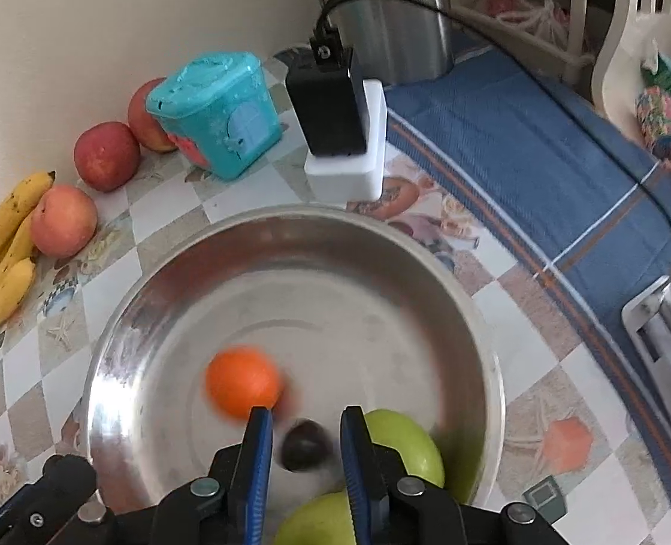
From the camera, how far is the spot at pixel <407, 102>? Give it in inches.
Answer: 12.0 inches.
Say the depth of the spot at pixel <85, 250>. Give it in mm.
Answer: 298 millimetres.
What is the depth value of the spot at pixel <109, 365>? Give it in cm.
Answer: 19.5 centimetres.
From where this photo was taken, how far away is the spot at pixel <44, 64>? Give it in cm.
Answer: 25.9 centimetres.
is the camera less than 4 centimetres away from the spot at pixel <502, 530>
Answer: No.
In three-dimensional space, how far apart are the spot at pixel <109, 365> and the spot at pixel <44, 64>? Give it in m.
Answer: 0.349 metres.
